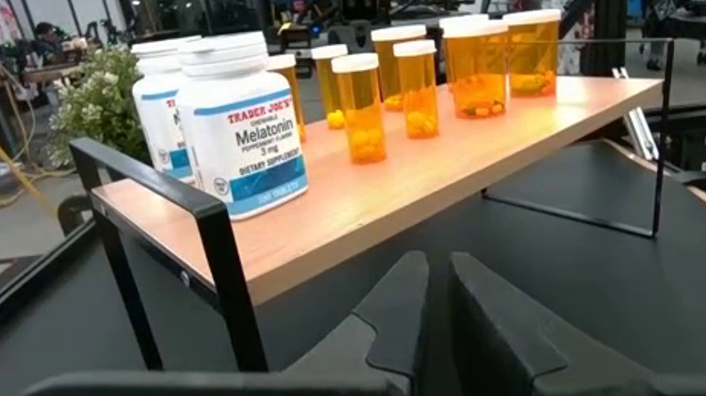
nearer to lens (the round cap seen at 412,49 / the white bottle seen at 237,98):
The white bottle
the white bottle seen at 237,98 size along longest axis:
0.083 m
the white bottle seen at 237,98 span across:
0.052 m
